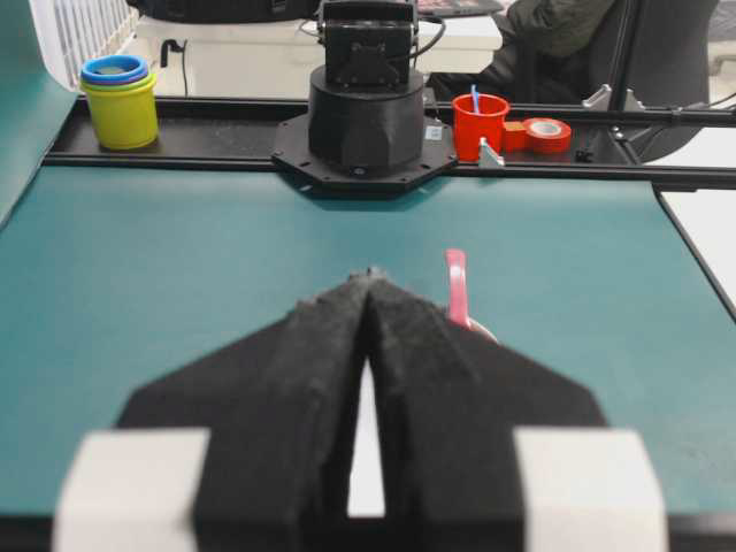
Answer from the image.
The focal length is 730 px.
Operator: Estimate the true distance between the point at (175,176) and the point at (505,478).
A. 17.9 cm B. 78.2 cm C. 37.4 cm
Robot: B.
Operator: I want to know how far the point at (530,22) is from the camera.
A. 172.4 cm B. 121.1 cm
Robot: A.
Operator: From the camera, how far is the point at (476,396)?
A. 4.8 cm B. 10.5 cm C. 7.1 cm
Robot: C.
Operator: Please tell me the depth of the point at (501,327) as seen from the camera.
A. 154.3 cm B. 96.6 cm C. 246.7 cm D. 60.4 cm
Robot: D.
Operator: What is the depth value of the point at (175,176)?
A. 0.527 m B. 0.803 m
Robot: B.
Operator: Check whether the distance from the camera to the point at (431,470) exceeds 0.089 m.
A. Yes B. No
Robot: B.
